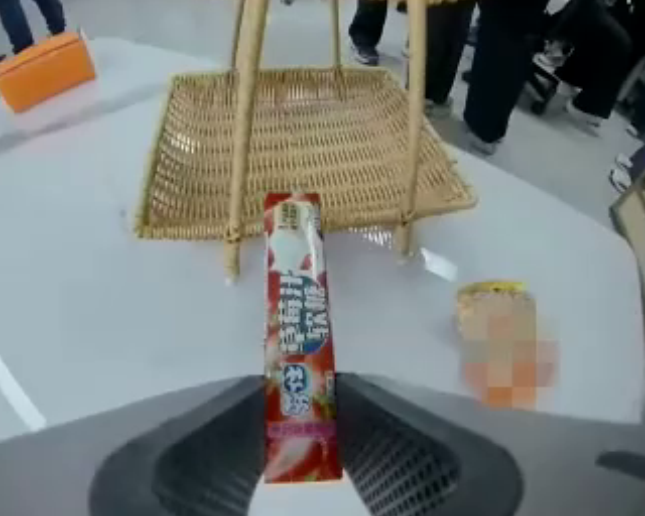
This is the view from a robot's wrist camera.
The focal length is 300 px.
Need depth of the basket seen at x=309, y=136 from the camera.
28.9 cm.
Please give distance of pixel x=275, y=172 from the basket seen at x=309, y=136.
6.1 cm.
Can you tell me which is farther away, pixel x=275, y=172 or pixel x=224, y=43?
Pixel x=224, y=43.
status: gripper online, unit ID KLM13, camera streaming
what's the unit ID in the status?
KLM13
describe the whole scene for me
A gripper at the bottom of the view has a long, narrow packet between its jaws, above a pale tabletop. A woven basket with upright handle poles sits just beyond it, with a partly pixelated item off to the right and an orange object at the far left. Several people's legs and shoes are visible in the background.
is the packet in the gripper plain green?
No, it's mostly red with printed text and pictures on it.
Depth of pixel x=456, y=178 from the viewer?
23.9 cm.
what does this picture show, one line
A gripper holding a slim packet in front of a woven basket on a pale table, with people standing behind.
